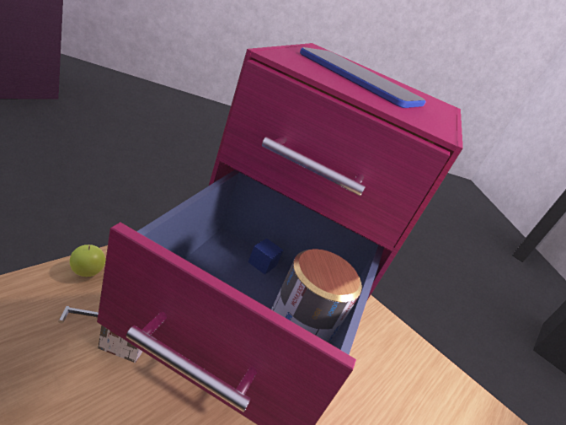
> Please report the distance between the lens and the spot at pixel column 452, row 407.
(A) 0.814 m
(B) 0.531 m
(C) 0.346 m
(A)
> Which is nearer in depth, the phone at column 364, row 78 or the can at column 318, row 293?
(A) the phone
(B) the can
(B)
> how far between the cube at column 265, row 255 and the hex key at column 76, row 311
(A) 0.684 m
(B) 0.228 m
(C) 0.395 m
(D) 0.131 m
(C)
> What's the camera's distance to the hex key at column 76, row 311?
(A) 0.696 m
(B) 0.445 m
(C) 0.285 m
(A)
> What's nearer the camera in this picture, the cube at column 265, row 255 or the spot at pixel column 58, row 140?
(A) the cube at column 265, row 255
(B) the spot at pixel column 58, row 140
(A)
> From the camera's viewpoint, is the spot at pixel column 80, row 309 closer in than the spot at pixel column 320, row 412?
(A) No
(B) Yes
(A)
